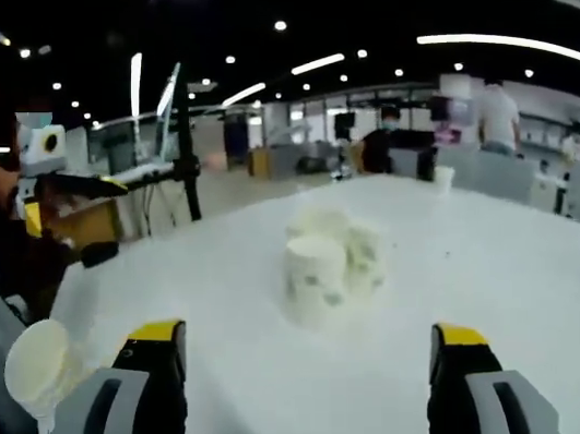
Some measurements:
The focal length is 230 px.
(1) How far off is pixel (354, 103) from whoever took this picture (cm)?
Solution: around 505.7 centimetres
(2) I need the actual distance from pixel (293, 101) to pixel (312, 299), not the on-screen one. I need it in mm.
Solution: around 5974 millimetres
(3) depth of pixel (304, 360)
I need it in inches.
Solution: around 6.7 inches
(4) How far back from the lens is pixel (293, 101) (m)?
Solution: around 5.367 metres
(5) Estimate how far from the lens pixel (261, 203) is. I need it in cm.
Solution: around 66.2 centimetres
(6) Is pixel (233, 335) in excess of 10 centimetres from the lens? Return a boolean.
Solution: true
